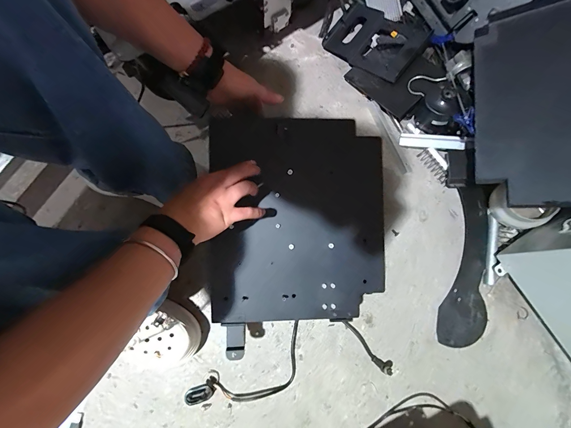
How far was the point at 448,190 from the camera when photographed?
60.6 centimetres

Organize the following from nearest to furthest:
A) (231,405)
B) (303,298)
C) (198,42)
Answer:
(198,42) < (303,298) < (231,405)

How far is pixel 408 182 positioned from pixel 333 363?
40.3 cm

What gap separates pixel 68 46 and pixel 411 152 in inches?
24.34

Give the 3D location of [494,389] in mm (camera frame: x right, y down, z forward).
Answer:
(391, 328, 515)

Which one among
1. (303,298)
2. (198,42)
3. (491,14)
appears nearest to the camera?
(198,42)

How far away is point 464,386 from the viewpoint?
1.697ft

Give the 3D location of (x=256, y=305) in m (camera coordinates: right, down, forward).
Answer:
(-0.047, 0.149, 0.450)

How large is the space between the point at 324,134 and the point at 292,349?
0.403m

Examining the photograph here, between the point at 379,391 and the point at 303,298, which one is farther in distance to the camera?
the point at 379,391

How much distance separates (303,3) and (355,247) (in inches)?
24.48

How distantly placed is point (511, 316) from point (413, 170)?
349 millimetres

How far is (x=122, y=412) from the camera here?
1.639 ft

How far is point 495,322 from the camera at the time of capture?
1.778 ft

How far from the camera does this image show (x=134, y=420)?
49.6cm

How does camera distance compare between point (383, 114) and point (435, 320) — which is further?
point (383, 114)

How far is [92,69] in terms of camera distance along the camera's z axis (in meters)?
0.237

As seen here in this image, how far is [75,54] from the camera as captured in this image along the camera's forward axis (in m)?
0.217

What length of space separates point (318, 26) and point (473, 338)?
771mm

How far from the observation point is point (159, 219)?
33.1cm

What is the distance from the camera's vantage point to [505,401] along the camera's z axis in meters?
0.511

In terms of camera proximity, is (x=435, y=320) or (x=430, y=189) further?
(x=430, y=189)

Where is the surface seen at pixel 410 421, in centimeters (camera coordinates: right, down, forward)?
(23.0, 38.0, 50.5)
